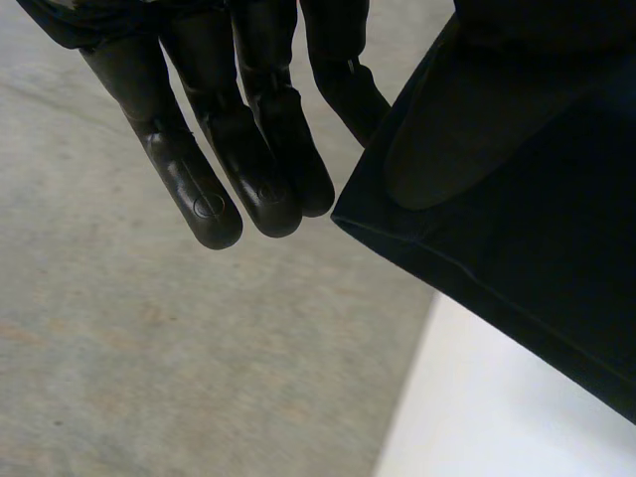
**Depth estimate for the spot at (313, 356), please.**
~23.7 inches

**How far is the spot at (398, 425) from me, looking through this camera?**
~22.6 inches

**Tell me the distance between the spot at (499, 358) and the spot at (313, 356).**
~11.1 inches

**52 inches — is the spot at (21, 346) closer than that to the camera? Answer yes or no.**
yes

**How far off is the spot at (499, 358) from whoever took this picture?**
~16.0 inches

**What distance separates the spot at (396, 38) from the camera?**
~26.5 inches

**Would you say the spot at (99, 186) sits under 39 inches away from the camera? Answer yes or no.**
yes

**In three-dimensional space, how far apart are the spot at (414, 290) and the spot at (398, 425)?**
~8.0 inches

